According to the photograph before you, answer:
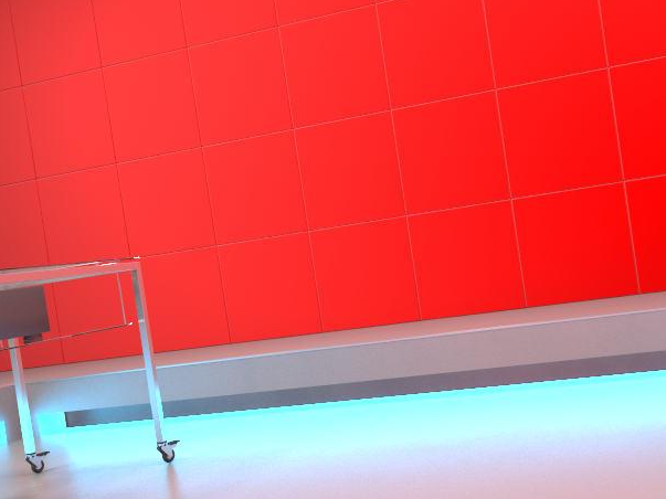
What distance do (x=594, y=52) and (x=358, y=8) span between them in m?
1.12

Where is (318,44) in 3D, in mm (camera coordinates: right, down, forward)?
(-67, -976, 4711)

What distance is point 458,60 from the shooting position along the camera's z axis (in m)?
4.48

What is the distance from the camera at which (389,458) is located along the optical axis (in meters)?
2.79

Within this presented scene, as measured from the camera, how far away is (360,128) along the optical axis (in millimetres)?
4654

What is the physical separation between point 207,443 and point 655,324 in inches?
65.6

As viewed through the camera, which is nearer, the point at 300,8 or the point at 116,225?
the point at 300,8

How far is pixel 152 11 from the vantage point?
198 inches

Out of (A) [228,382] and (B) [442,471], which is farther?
(A) [228,382]

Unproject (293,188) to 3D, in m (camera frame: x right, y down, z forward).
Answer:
(-0.19, -0.30, 4.79)

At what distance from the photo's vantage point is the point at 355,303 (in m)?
4.70

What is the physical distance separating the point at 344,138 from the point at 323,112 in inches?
6.6

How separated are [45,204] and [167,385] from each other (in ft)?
5.33

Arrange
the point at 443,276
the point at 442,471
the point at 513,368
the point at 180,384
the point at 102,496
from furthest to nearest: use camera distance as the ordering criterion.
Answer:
the point at 443,276 → the point at 180,384 → the point at 513,368 → the point at 102,496 → the point at 442,471

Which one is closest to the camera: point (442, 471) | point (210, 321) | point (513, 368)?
point (442, 471)

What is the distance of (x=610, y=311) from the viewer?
3.61 meters

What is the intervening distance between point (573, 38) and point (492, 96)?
0.43 meters

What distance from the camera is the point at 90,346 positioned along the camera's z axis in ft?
17.2

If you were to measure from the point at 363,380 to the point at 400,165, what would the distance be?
1193 mm

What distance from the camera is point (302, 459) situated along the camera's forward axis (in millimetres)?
2963

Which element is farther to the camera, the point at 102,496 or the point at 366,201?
the point at 366,201

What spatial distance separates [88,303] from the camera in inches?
205

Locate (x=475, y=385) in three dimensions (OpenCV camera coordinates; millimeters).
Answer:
(571, 547, 3895)
